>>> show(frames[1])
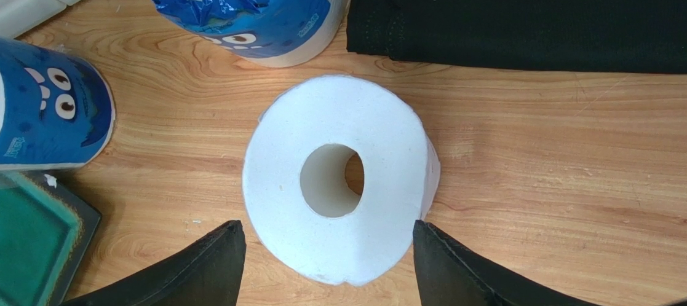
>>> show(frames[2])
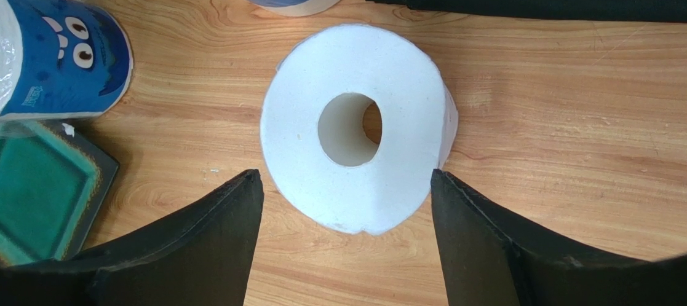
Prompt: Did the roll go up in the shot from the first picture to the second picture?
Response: yes

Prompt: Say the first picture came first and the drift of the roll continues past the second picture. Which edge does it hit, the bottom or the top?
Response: the top

